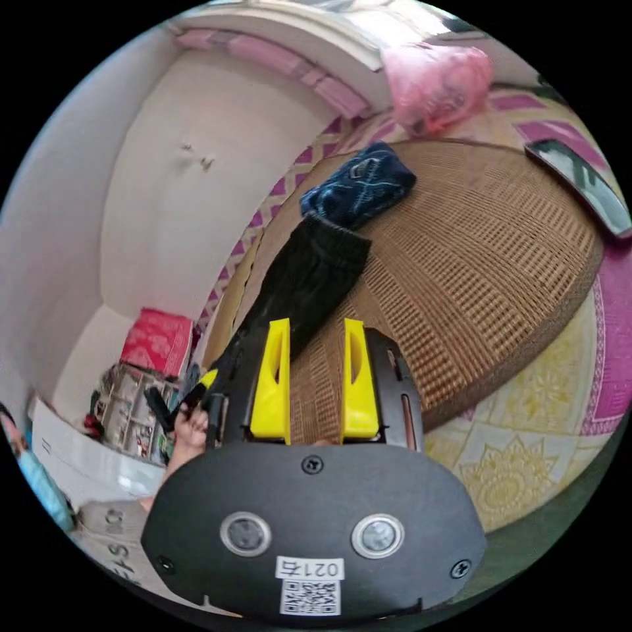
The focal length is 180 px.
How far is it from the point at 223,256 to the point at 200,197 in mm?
1203

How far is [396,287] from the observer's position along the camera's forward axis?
42.1 cm

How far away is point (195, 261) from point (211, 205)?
116.5cm

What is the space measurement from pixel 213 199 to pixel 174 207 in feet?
2.588

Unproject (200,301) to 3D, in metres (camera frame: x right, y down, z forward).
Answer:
(-2.574, -0.416, 3.856)

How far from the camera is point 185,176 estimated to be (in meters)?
2.142

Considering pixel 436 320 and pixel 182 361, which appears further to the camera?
pixel 182 361

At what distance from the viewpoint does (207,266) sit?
3352mm

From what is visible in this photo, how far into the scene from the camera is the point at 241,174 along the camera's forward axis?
7.786 ft

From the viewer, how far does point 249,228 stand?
2987 mm

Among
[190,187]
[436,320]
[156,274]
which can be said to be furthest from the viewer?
[156,274]

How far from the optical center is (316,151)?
2.264 m

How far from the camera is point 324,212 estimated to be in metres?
0.680

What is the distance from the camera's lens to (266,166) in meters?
2.358

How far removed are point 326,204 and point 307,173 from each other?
8.581 ft

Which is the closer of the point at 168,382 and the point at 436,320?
the point at 436,320

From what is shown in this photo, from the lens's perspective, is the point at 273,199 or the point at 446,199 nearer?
the point at 446,199

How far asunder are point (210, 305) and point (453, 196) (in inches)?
178.25

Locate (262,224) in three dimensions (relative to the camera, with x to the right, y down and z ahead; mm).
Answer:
(-871, -1668, 2973)

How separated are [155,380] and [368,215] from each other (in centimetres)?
507.0

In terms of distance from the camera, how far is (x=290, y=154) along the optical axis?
7.443 feet

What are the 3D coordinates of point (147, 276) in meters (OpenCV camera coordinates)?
(-3.710, -0.952, 3.149)

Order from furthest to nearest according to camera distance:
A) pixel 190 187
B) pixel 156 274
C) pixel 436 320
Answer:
pixel 156 274 > pixel 190 187 > pixel 436 320
